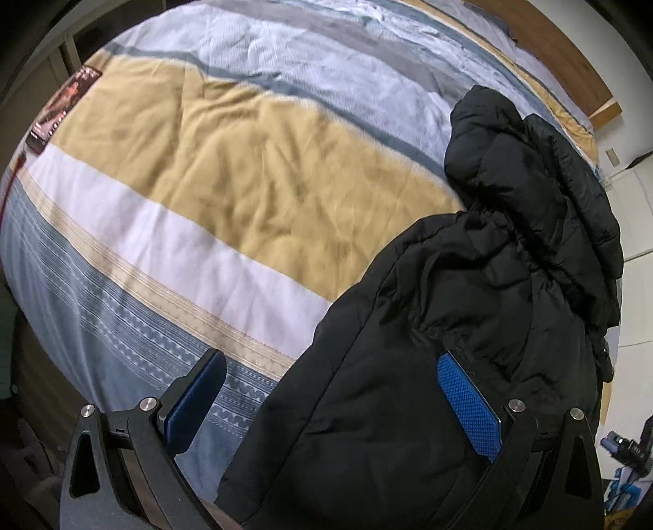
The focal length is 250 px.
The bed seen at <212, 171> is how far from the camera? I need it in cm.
18.7 cm.
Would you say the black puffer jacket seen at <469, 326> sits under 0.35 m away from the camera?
Yes.
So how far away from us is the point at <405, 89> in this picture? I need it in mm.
278 mm.
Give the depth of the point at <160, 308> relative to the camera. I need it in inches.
5.9 in.
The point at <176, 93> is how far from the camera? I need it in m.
0.188 m.
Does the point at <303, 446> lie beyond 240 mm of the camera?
No.
